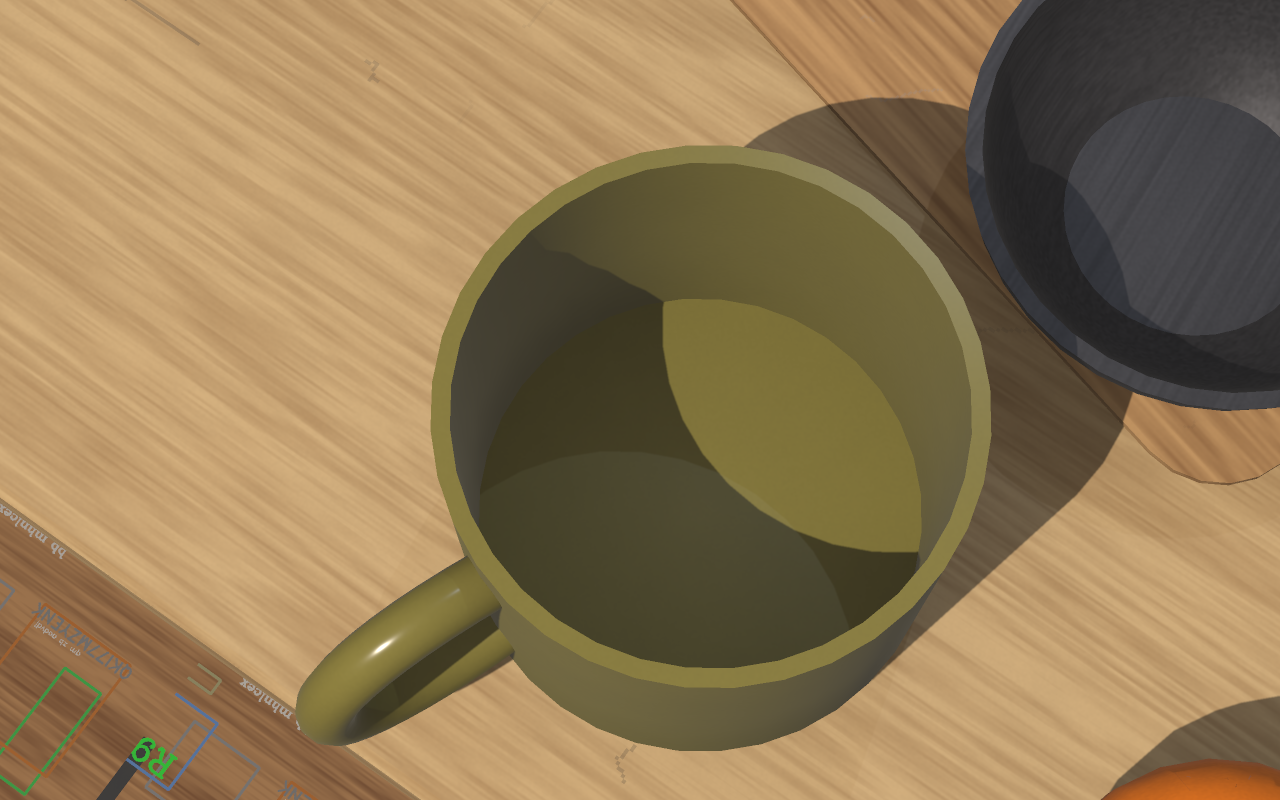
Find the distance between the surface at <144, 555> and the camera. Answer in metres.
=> 0.472
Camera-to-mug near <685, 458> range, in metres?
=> 0.472
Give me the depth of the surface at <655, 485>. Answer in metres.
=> 0.471
